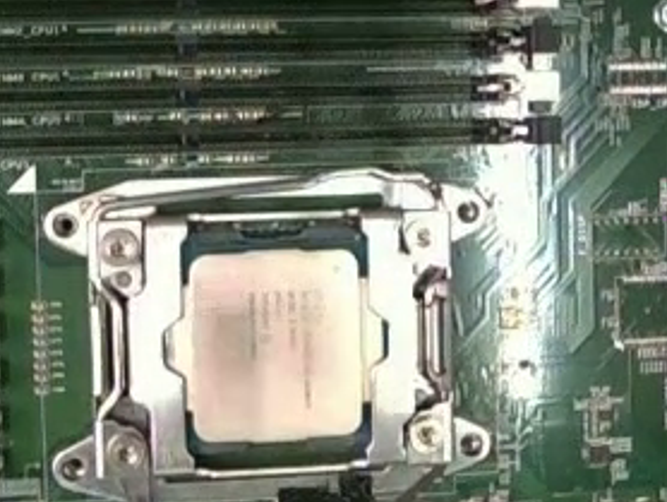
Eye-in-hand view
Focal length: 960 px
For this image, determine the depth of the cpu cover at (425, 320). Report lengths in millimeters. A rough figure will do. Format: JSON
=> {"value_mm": 225}
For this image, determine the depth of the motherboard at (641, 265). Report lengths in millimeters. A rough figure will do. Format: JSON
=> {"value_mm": 240}
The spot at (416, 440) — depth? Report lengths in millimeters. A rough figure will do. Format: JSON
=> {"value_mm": 228}
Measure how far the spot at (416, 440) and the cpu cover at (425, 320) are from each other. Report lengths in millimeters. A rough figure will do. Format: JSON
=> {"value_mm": 28}
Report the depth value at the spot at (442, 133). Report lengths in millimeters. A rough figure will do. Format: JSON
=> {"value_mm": 224}
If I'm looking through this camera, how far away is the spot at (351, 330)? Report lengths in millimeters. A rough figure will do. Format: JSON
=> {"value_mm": 221}
